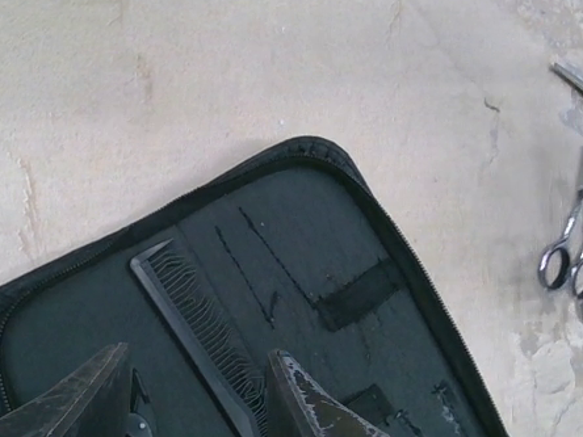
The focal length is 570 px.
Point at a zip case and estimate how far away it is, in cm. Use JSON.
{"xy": [269, 264], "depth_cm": 27.1}
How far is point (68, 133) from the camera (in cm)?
25.7
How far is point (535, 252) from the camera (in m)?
0.346
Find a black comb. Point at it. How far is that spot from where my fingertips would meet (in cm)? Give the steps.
Where the fingertips would meet: pixel (196, 361), depth ≈ 14.8 cm
Black comb: pixel (177, 286), depth ≈ 25.2 cm
Forward = object depth - fingertip depth = 25.2 - 14.8 = 10.4 cm
Right of the fingertips ≈ -1.4 cm
Down from the fingertips ≈ -1.6 cm
Distance = √(forward² + right² + down²) = √(10.4² + (-1.4)² + (-1.6)²) = 10.6 cm
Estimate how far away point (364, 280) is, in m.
0.287
